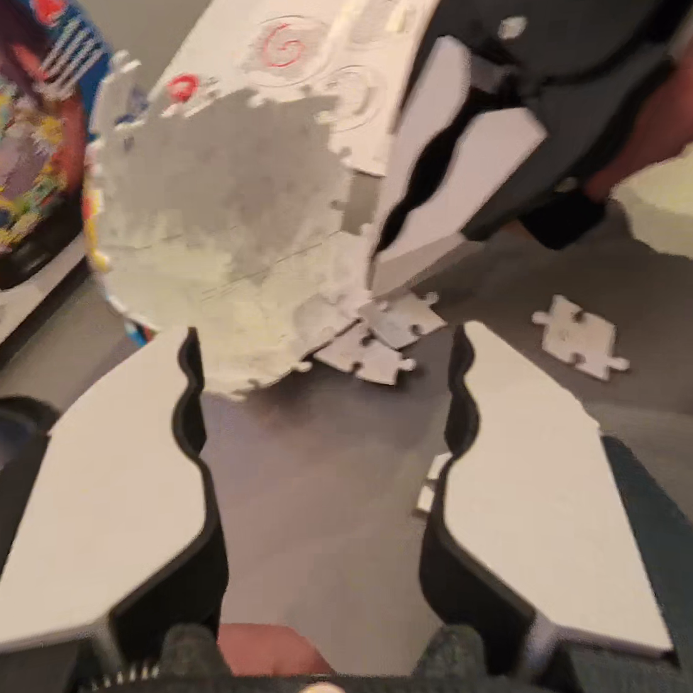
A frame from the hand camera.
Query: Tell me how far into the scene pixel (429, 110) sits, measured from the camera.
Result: 19.2 centimetres
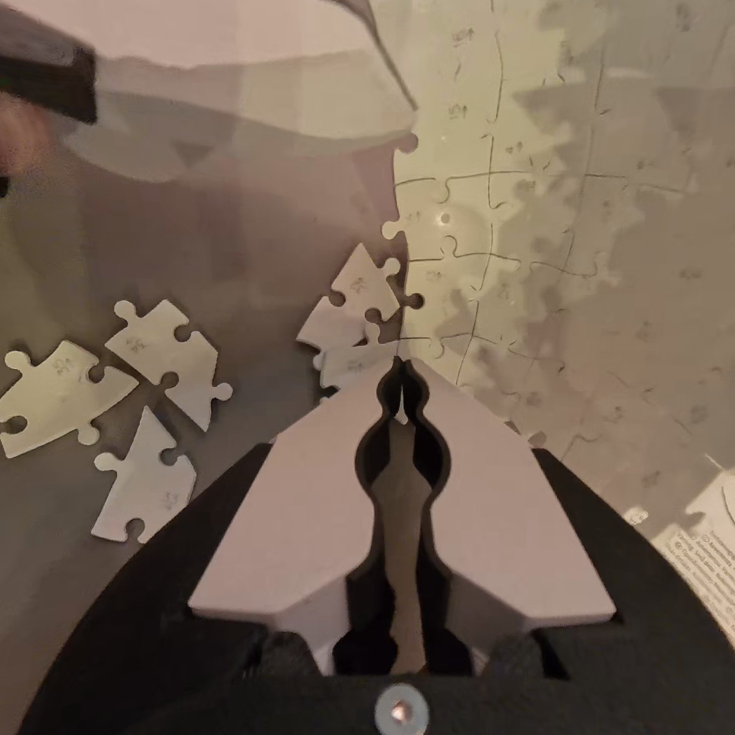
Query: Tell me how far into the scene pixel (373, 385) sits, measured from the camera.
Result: 11.7 centimetres
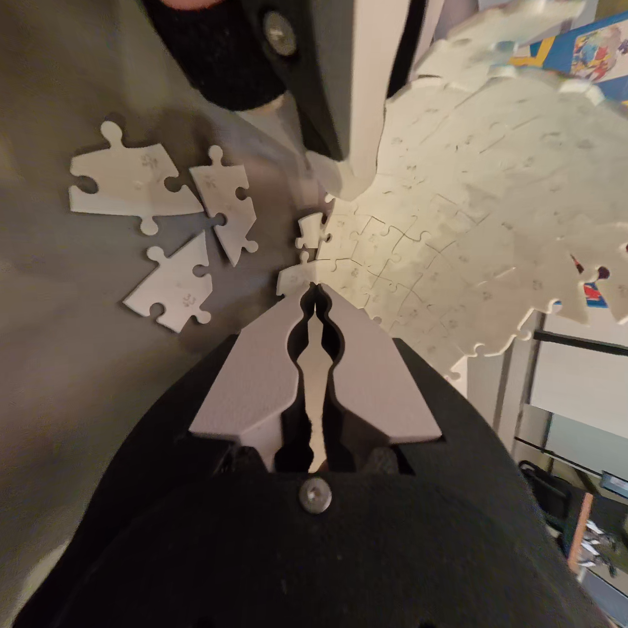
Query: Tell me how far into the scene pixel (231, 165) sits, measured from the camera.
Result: 11.6 centimetres
